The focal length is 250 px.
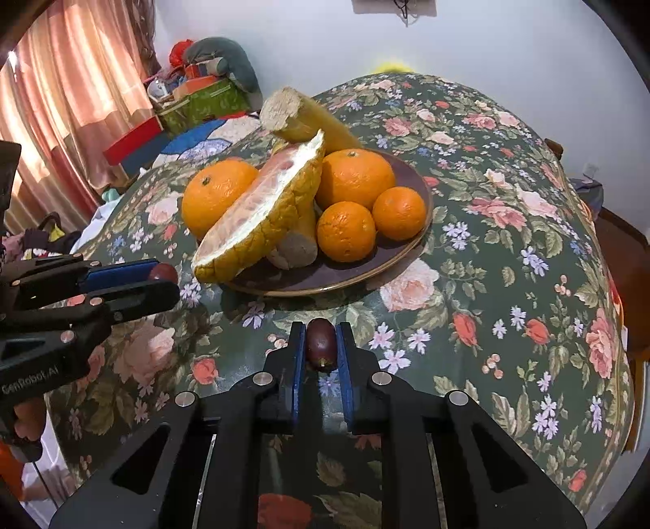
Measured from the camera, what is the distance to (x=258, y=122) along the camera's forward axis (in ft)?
2.755

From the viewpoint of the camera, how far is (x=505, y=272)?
0.140 meters

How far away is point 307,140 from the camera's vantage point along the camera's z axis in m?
0.159

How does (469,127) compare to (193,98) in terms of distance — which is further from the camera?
(193,98)

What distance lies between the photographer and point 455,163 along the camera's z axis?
24.5 centimetres

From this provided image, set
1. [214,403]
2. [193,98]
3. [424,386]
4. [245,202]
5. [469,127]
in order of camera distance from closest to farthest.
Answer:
[214,403] → [424,386] → [245,202] → [469,127] → [193,98]

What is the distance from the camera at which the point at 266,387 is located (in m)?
0.074

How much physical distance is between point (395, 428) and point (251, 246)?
9.7 cm

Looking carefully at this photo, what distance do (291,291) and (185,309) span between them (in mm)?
89

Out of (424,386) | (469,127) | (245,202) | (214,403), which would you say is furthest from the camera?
(469,127)

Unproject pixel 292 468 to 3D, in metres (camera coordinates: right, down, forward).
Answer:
(-0.012, 0.093, 0.091)

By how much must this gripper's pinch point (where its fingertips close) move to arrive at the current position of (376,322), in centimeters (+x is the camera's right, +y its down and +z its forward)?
(3.2, -0.7, 0.6)

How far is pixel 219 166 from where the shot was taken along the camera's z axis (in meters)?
0.163

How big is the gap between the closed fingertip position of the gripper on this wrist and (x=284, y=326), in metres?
0.025

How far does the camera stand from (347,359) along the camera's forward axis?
0.300 feet

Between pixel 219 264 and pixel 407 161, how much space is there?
237 mm

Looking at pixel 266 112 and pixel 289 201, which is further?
pixel 266 112

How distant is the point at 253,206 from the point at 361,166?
80 millimetres

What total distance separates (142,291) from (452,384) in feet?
0.535

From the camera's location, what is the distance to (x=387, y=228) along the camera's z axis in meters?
0.145

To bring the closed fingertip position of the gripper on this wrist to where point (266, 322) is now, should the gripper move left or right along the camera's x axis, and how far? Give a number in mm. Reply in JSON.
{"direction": "left", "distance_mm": 32}

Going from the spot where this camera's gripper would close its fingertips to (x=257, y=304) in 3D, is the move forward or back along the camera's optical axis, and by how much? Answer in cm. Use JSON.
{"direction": "forward", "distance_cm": 2.8}

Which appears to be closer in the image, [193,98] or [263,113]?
[263,113]

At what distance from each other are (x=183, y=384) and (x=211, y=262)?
7.7 cm

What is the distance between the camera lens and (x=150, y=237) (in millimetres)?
223

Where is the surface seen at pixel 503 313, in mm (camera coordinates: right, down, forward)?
(117, 28, 125)

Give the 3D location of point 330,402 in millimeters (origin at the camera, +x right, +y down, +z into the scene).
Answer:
(6, 64, 111)
